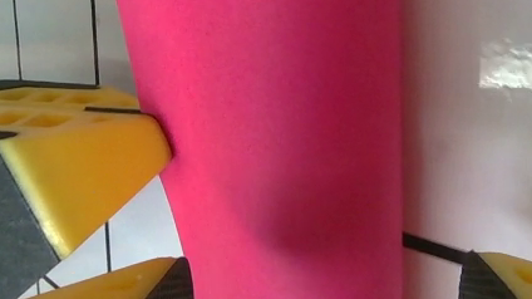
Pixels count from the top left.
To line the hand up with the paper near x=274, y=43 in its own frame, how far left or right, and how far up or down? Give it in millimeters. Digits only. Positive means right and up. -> (-11, 35)
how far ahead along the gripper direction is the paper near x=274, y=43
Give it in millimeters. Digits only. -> 33
